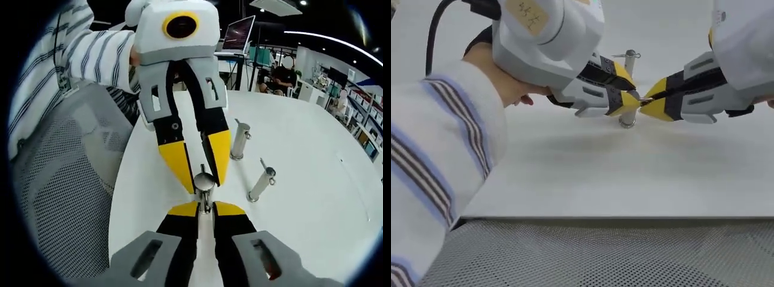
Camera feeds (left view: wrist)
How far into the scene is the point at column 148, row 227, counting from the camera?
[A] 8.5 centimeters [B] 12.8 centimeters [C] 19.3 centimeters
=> B
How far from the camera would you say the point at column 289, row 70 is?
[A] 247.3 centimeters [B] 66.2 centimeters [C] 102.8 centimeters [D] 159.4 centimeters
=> D
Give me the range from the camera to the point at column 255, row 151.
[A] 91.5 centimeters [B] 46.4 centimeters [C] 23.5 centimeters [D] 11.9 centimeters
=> C
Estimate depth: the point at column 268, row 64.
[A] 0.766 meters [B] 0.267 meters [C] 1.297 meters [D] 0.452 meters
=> C
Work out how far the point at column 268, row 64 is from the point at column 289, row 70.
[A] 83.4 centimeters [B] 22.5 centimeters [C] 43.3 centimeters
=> A
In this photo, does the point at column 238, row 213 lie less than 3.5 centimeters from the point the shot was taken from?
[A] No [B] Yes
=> A
